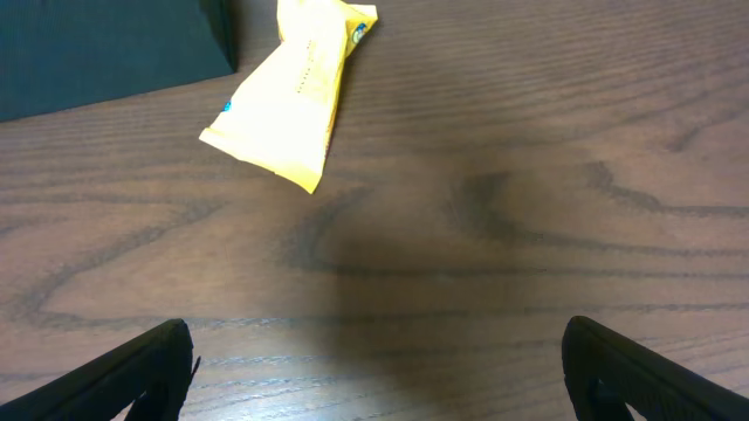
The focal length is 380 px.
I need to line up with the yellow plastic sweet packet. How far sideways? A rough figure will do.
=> 5 cm to the left
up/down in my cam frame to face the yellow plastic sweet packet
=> Up
